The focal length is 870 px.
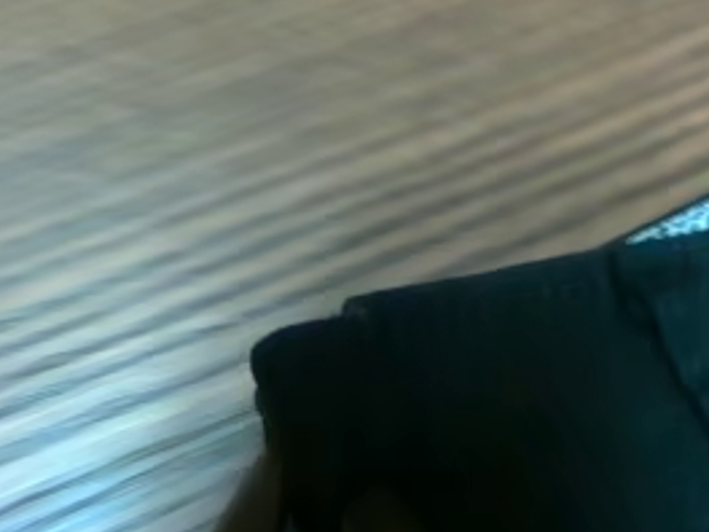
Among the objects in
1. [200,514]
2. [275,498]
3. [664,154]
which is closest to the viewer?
[275,498]

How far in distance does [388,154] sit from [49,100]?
0.058 meters

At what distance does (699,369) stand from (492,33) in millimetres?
67

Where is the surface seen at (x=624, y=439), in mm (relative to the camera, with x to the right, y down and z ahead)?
(43, 27, 143)

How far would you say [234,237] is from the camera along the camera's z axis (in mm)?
141

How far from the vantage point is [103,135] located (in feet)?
0.468

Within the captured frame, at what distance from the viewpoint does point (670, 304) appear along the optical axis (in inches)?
5.85

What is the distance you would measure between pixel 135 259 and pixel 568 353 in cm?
7.1

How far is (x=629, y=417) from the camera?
144 millimetres

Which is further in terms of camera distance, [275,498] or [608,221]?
[608,221]

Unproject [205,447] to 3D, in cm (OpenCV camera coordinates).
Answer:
(-2.2, 2.7, 13.3)

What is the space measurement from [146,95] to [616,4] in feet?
0.291

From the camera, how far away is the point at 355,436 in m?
0.136

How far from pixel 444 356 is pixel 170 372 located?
0.043 metres

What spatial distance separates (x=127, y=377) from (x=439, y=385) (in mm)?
48

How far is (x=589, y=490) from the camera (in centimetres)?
14.1

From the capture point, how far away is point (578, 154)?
0.153 metres

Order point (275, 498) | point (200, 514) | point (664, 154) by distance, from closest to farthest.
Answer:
point (275, 498)
point (200, 514)
point (664, 154)

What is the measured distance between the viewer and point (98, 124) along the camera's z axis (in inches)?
5.62

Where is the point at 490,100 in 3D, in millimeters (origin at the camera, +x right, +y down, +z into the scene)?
(24, -29, 153)

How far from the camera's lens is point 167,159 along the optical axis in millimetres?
143

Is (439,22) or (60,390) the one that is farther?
(439,22)
